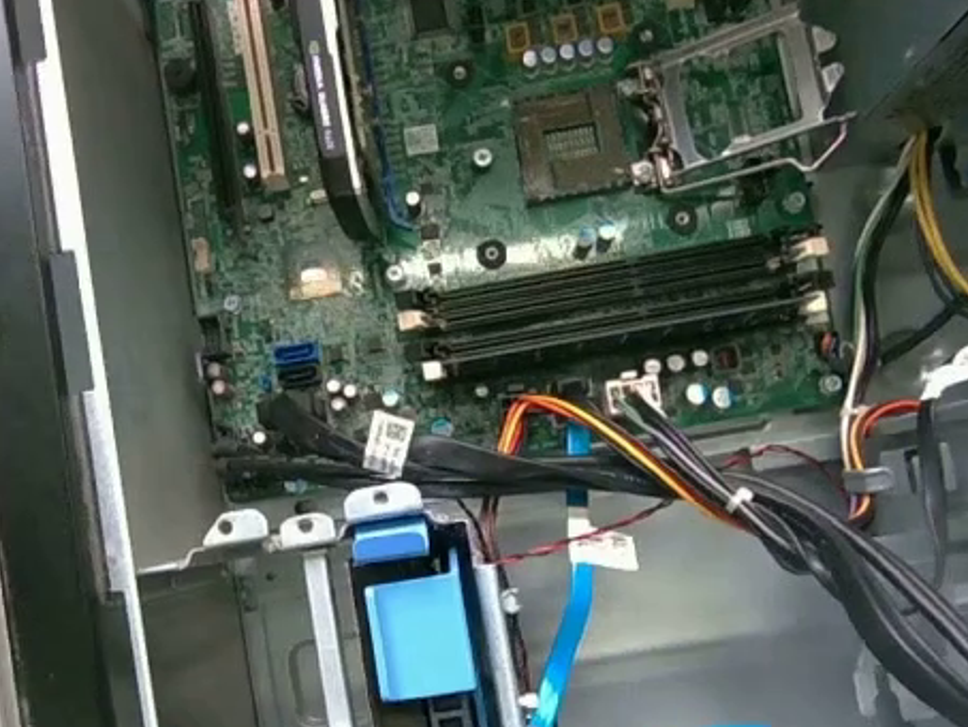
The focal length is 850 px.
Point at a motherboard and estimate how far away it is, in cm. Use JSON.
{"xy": [550, 193], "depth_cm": 33.1}
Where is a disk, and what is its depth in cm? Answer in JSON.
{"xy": [422, 640], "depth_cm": 18.9}
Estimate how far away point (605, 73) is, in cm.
33.2
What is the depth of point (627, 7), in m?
0.332
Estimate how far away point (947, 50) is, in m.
0.250
